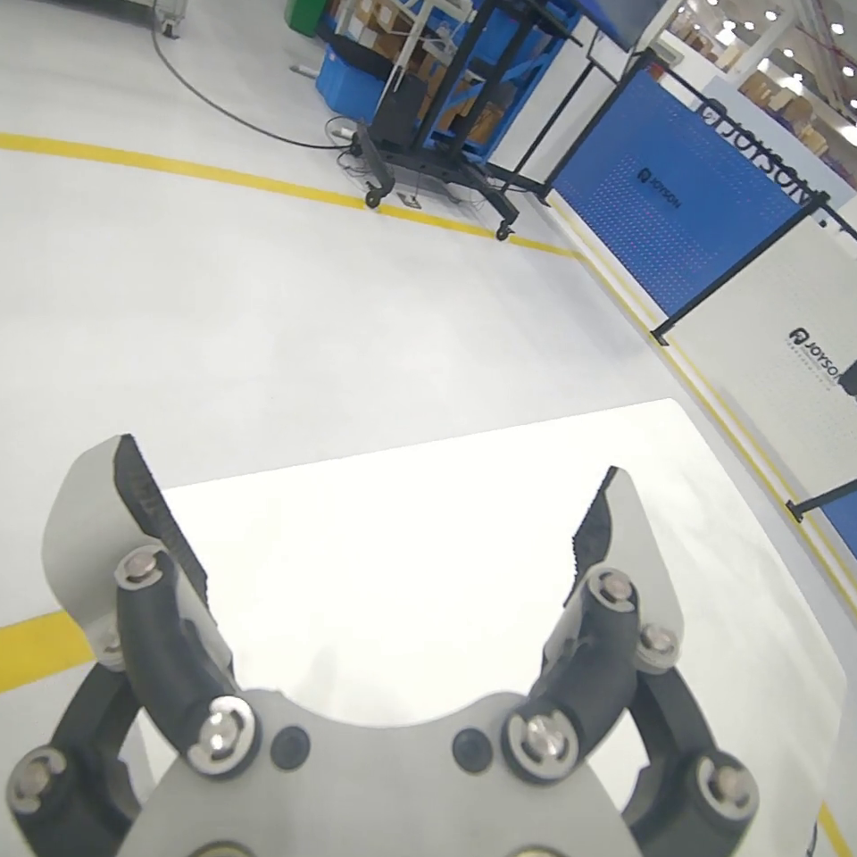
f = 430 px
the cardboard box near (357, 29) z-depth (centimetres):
269
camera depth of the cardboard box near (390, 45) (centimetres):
261
